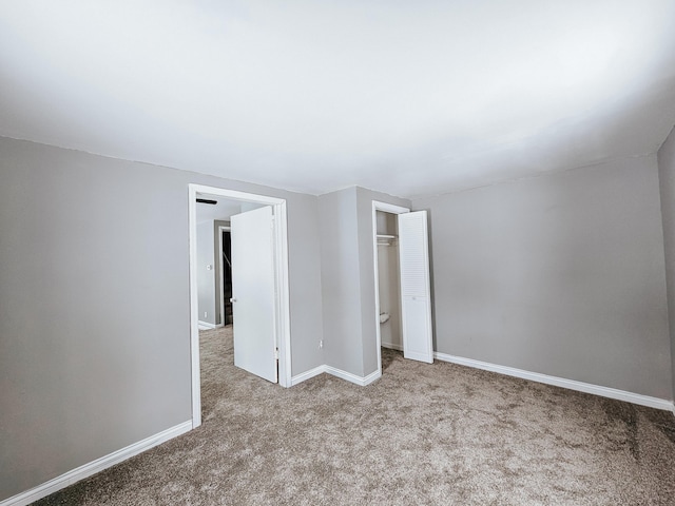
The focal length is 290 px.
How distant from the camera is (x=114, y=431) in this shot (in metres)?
2.10

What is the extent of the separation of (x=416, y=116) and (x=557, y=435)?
255cm

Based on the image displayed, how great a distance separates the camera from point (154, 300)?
2.33 meters

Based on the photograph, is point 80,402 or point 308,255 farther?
point 308,255

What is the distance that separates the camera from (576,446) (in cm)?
207

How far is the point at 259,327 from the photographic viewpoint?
350 centimetres

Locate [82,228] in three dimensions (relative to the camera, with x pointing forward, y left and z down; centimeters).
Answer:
(204, 179, -17)

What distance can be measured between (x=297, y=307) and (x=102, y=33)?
109 inches

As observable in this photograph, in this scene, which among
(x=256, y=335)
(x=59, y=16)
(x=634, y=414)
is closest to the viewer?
(x=59, y=16)

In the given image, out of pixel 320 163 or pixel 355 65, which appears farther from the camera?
pixel 320 163

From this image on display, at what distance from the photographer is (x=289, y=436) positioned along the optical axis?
2.30 meters

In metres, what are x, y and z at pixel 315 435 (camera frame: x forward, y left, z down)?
(2.30, 0.17, 1.45)

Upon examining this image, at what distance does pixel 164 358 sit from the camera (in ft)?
7.73

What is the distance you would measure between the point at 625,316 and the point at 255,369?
3.87 meters

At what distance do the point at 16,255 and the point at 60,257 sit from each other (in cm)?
20

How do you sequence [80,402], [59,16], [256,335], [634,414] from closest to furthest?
[59,16]
[80,402]
[634,414]
[256,335]

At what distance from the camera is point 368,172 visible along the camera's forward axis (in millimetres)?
2807

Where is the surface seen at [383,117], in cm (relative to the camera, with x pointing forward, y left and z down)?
(175, -28, -82)

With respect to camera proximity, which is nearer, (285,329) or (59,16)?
(59,16)

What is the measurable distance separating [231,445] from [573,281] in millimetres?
3495

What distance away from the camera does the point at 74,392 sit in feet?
6.42

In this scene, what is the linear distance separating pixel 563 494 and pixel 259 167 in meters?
3.04

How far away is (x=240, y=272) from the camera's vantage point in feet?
12.3
